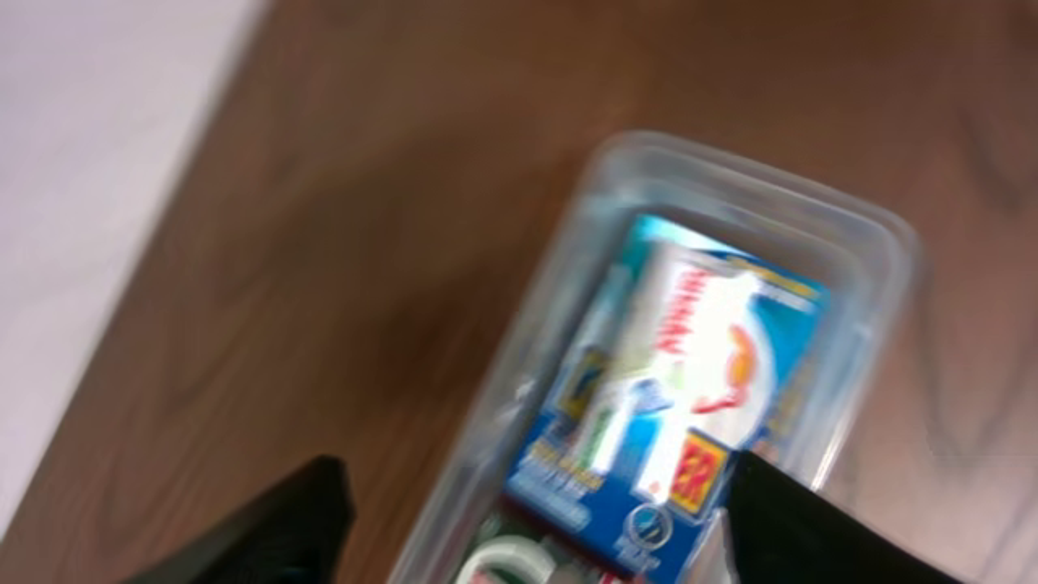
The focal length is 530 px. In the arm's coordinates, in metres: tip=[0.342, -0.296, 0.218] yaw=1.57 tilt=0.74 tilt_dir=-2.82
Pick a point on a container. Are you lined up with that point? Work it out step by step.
Container: at (823, 234)
Spot straight below the gripper: (615, 443)
Error right in the picture ≈ 0.097 m
Error up in the picture ≈ 0.093 m
Picture right, in the arm's axes = (cos(yaw), sin(yaw)) = (cos(1.57), sin(1.57)) = (0.001, 1.000)
Picture up, in the arm's axes = (-sin(yaw), cos(yaw)) = (-1.000, 0.001)
Move = error right * picture right + error up * picture up = 0.097 * (0.001, 1.000) + 0.093 * (-1.000, 0.001) = (-0.093, 0.097) m
New position = tip + move = (0.342, -0.296) + (-0.093, 0.097) = (0.249, -0.199) m
Length of the move = sqrt((-0.093)^2 + 0.097^2) = 0.134 m
Lined up (within 0.02 m)? 0.134 >= 0.02, so no
